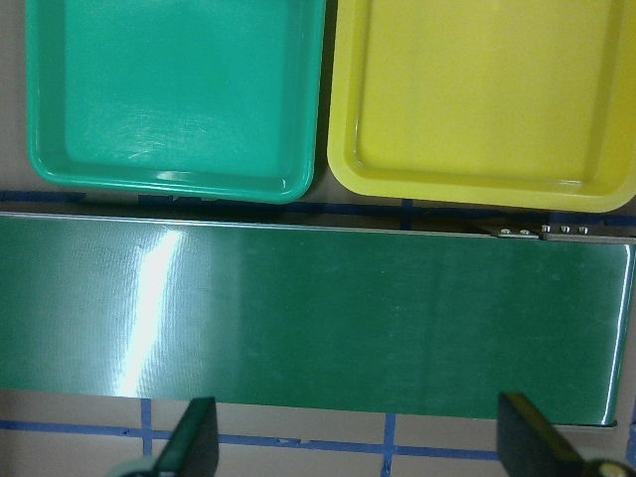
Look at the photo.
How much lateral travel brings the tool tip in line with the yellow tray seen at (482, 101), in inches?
It's 5.0 in right.
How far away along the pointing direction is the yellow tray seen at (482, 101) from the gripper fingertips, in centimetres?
Something like 25.9 cm.
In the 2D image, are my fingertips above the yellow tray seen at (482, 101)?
No.
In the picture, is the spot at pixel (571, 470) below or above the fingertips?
The spot at pixel (571, 470) appears below the fingertips in the picture.
